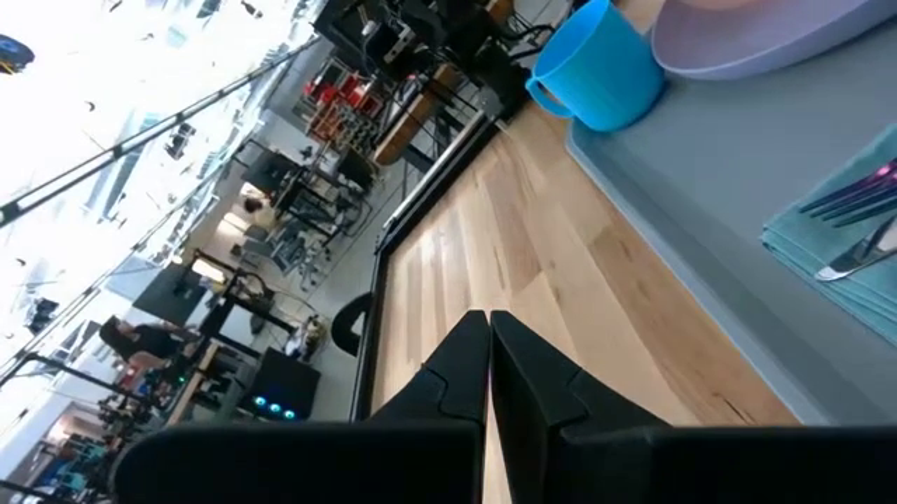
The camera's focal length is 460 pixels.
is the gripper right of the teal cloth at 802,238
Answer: no
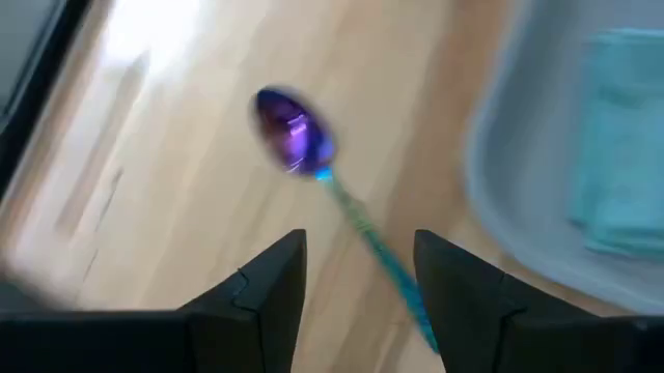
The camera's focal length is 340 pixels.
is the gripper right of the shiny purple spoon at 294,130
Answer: yes
